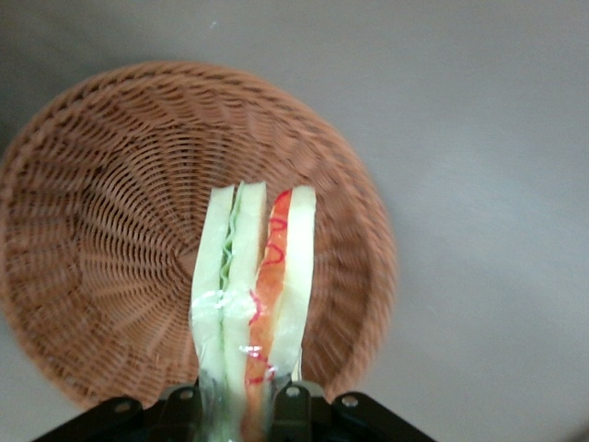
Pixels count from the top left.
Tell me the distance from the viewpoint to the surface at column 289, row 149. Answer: approximately 0.247 meters
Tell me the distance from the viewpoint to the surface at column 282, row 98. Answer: approximately 0.219 meters
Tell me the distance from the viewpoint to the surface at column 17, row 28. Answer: approximately 0.262 meters
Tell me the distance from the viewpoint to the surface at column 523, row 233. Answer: approximately 0.283 meters
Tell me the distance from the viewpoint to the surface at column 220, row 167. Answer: approximately 0.264 meters
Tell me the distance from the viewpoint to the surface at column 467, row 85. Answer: approximately 0.259 meters
